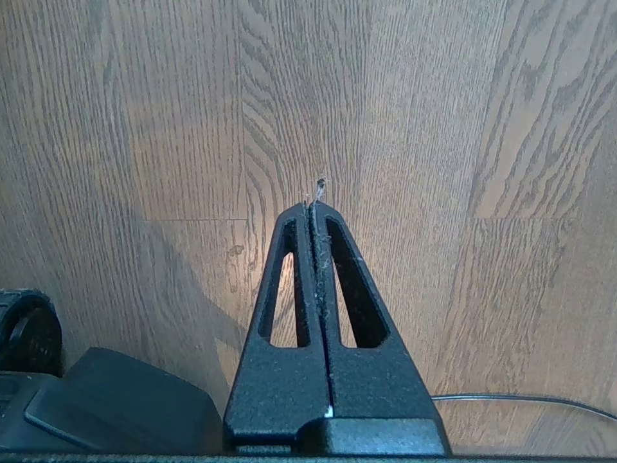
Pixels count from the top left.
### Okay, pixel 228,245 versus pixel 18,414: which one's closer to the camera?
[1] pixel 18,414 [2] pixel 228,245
[1]

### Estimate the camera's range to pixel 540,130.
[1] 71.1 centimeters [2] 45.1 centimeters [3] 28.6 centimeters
[2]

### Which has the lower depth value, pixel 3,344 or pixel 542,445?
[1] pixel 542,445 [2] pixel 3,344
[2]

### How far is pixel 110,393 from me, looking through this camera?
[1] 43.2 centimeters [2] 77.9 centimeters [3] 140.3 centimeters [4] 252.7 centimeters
[1]

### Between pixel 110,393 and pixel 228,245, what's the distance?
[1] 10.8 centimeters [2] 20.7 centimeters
[2]

